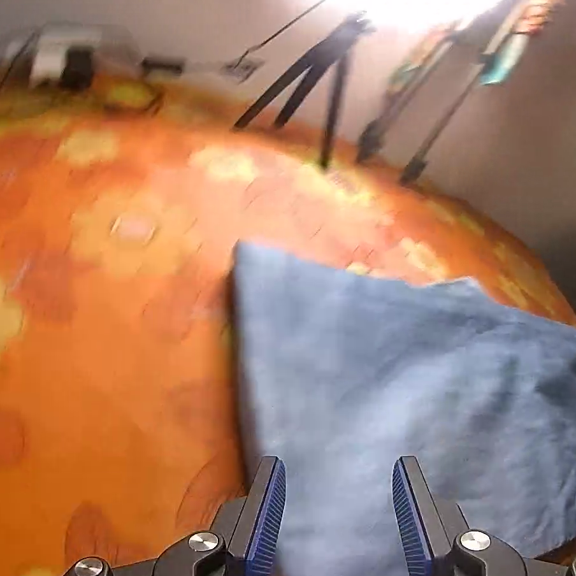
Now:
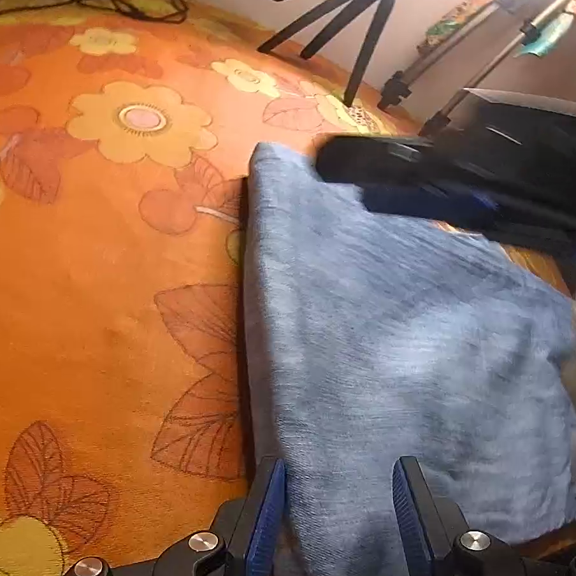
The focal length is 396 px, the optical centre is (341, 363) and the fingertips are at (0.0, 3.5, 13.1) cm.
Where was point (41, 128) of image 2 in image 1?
[48, 250]
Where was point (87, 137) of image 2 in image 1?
[88, 255]
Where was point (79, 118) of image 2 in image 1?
[78, 237]
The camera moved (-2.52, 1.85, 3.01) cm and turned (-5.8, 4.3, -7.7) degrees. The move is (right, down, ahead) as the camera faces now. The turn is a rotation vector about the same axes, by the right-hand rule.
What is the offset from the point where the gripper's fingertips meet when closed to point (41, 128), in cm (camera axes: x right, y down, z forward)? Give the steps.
Match in image 1: (48, 250)
Lens distortion: too large to triangulate
Estimated depth ~ 16.2 cm
Right of the camera ~ -19.1 cm
Down from the camera ~ -15.0 cm
From the fingertips = (right, down, depth) - fingertips = (-19.1, -15.0, 16.2) - (0.0, 3.5, 13.1) = (-19.1, -18.5, 3.1) cm
Between the fingers? no
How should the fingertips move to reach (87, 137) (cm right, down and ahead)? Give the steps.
Match in image 1: (88, 255)
Lens distortion: too large to triangulate
Estimated depth ~ 18.1 cm
Right of the camera ~ -16.1 cm
Down from the camera ~ -14.3 cm
From the fingertips = (right, down, depth) - fingertips = (-16.1, -14.3, 18.1) - (0.0, 3.5, 13.1) = (-16.1, -17.8, 5.0) cm
Between the fingers? no
